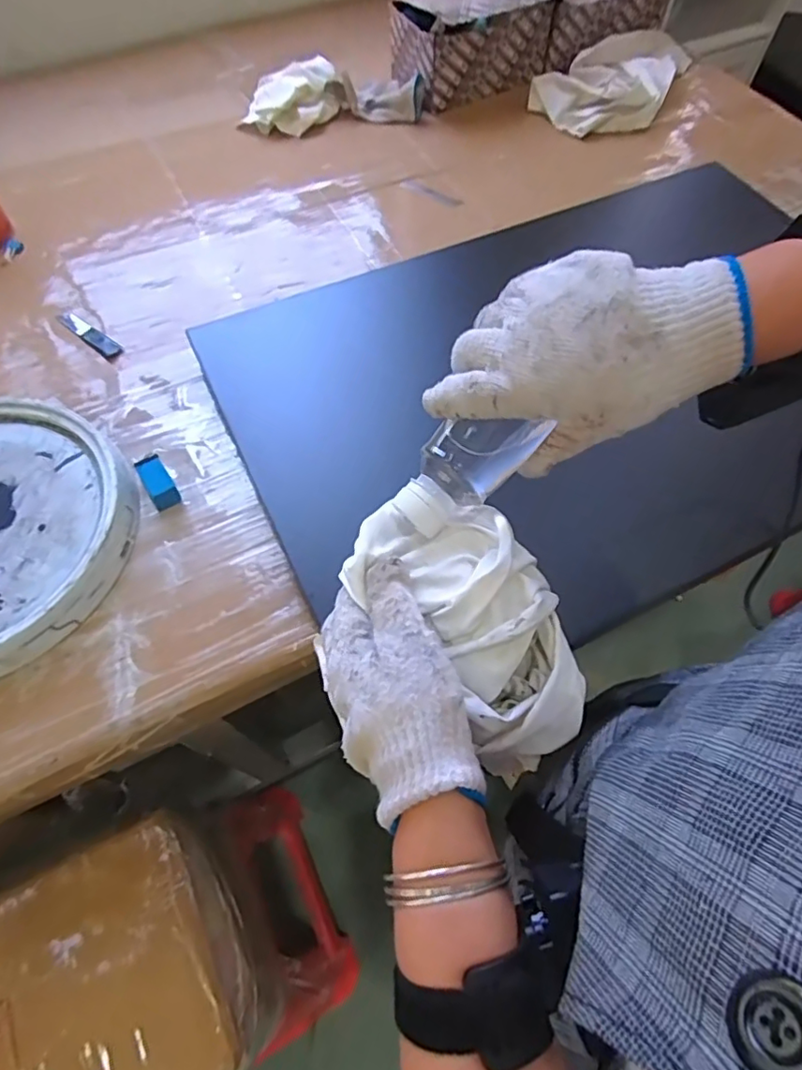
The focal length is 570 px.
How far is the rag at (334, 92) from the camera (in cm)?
94.2
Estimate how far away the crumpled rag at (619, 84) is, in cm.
97.3
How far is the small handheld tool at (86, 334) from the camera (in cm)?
68.5
